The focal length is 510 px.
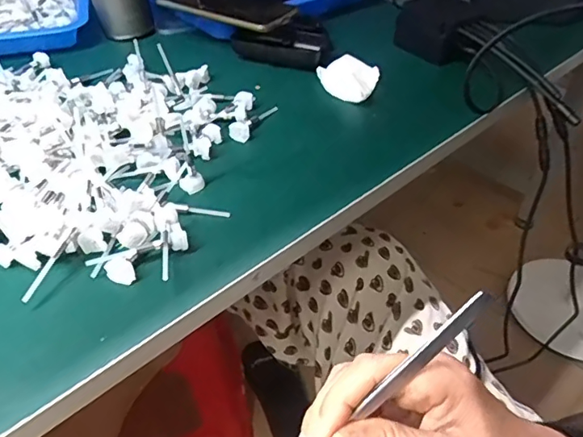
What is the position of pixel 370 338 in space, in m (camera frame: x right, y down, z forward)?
(0.083, 0.126, 0.533)

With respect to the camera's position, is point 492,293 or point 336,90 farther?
point 492,293

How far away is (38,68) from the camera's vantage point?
552 millimetres

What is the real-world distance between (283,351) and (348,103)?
12.42 inches

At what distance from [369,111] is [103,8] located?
35.6cm

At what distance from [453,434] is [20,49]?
608 mm

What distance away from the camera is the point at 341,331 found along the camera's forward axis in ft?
1.823

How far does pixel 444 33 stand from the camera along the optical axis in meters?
0.541

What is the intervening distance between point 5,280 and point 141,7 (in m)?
0.420

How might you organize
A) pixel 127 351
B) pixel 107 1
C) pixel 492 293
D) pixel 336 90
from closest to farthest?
1. pixel 127 351
2. pixel 336 90
3. pixel 107 1
4. pixel 492 293

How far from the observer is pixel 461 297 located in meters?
1.225

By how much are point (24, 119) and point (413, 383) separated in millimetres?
386

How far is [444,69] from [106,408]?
1.713ft

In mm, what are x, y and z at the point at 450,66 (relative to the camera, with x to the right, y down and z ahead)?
(174, -167, 555)

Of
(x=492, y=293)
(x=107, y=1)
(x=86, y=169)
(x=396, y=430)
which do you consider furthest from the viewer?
(x=492, y=293)

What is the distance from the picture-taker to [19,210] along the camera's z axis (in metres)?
0.351

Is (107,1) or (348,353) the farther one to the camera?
(107,1)

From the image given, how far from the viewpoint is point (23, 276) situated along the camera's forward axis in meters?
0.340

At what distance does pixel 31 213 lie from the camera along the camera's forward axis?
0.352 metres

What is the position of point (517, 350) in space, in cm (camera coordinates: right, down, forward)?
(47.3, 27.6, 105.7)

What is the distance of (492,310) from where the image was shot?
1180mm

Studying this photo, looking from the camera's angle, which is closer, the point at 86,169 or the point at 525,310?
the point at 86,169

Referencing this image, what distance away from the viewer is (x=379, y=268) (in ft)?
1.838
